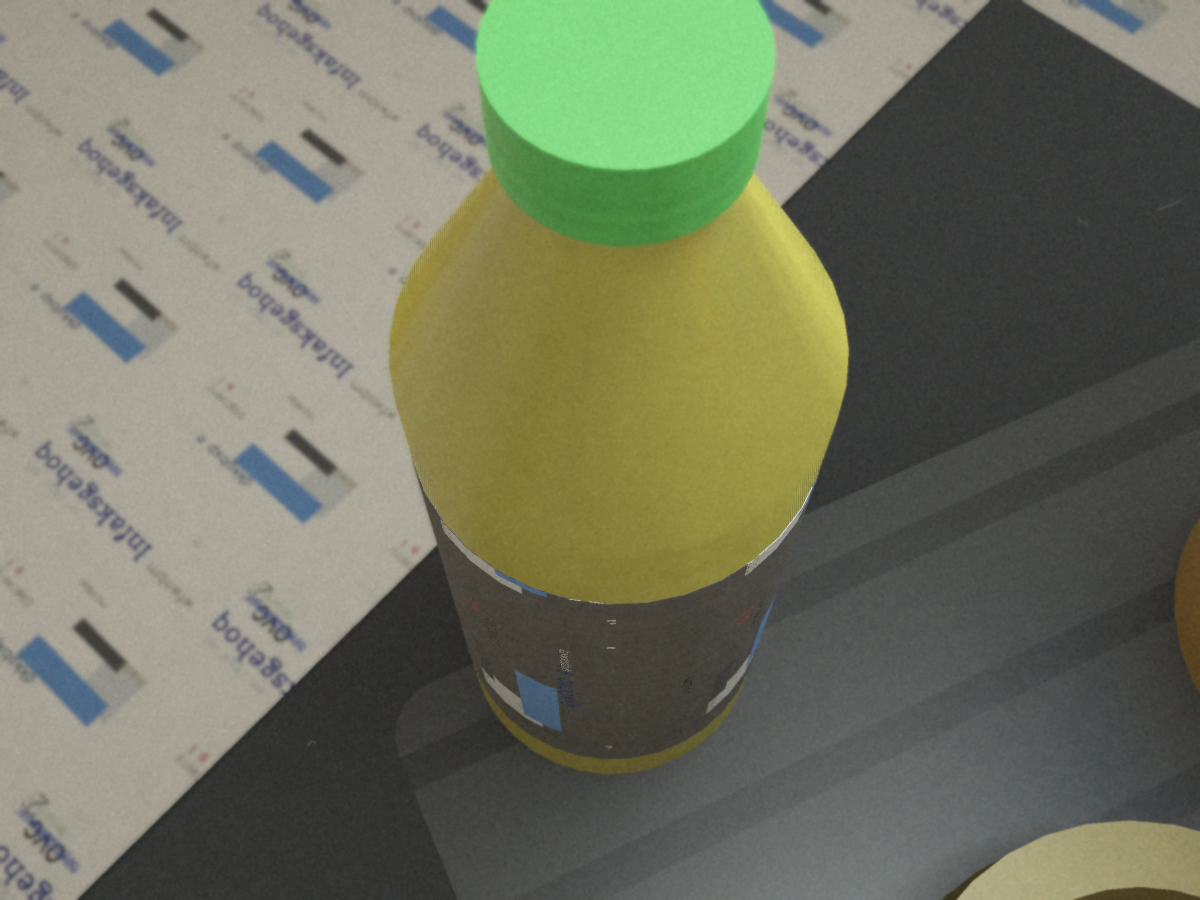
What is the distance between the camera and the bottle at 618,375? (in mm)
Answer:
156 millimeters
How much distance separates the camera from the point at 634,42? (in mm)
Answer:
135 millimeters
How far into the scene is the point at 542,753, counting from the camera? (in mm)
Answer:
293 millimeters
Could you estimate how far the point at 1065,705 is from the camera? (in mm)
Answer:
300 millimeters
